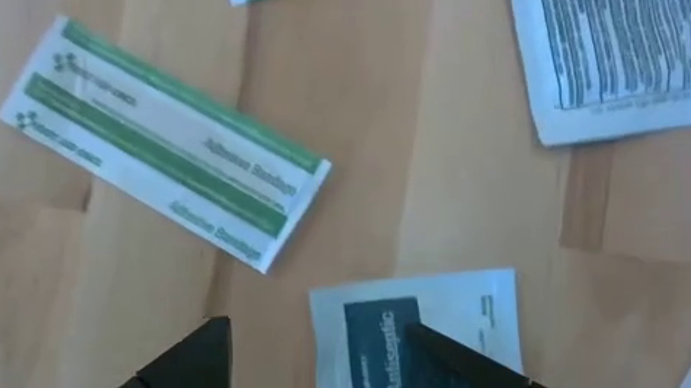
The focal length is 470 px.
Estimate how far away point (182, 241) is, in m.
0.131
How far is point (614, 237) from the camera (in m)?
0.127
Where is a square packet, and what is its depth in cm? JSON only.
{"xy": [373, 374], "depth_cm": 12.7}
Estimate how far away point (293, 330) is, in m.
0.129
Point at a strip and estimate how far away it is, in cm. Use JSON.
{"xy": [166, 138], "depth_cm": 13.2}
